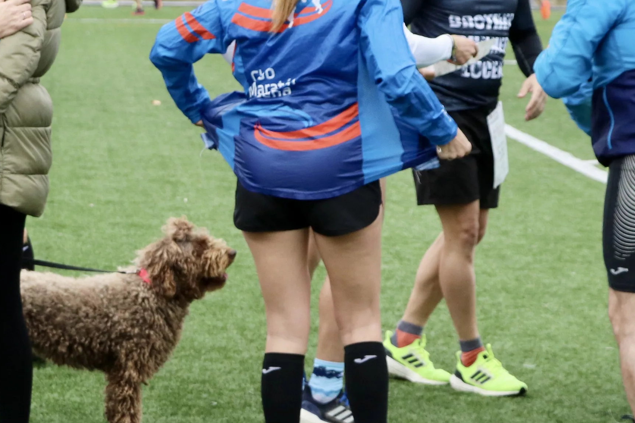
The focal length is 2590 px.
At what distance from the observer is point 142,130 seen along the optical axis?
23801 mm

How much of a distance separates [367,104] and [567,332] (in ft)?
15.9

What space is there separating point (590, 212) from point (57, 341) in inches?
345

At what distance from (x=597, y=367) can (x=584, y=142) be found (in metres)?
12.1

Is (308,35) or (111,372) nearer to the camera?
(308,35)

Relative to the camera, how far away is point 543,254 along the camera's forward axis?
50.9 ft

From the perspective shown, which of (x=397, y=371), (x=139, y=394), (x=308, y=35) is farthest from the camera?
(x=397, y=371)

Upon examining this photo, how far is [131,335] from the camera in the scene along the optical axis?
366 inches

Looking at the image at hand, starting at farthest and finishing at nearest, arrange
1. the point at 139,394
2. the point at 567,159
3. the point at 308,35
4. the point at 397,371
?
the point at 567,159 → the point at 397,371 → the point at 139,394 → the point at 308,35

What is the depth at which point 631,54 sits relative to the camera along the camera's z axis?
25.7ft

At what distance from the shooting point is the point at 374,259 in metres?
8.04

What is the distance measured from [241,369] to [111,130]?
41.2 feet

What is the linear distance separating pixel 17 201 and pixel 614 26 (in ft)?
6.17

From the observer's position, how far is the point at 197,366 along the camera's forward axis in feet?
37.1

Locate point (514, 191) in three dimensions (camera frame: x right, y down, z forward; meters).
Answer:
(1.44, -0.15, 19.13)

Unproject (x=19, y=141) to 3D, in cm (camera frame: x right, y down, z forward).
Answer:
(-91, -21, 786)

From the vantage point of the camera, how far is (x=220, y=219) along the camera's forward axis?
55.5ft

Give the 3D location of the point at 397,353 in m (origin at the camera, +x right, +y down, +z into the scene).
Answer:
(0.34, 0.61, 11.17)

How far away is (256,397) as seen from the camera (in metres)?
10.5

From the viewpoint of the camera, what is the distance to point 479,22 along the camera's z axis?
10.3 meters

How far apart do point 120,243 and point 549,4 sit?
3778 cm

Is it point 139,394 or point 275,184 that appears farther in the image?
point 139,394

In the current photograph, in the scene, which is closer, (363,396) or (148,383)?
(363,396)
